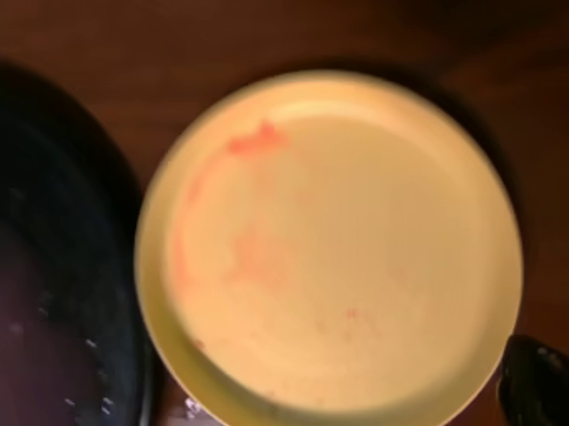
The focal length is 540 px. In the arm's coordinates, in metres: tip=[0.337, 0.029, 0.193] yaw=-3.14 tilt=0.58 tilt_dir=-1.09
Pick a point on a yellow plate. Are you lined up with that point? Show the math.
Yellow plate: pixel (330, 242)
Where the gripper would land: (325, 291)
Error right in the image: about 0.003 m
Error up in the image: about 0.026 m
Image right, in the arm's axes = (cos(yaw), sin(yaw)) = (cos(-3.14), sin(-3.14)) = (-1.000, -0.002)
Image up, in the arm's axes = (-sin(yaw), cos(yaw)) = (0.002, -1.000)
Move = error right * image right + error up * image up = 0.003 * (-1.000, -0.002) + 0.026 * (0.002, -1.000) = (-0.003, -0.026) m
New position = tip + move = (0.337, 0.029) + (-0.003, -0.026) = (0.334, 0.003) m
Distance to move = sqrt((-0.003)^2 + (-0.026)^2) = 0.026 m
Lined up (within 0.02 m)? 0.026 >= 0.02, so no
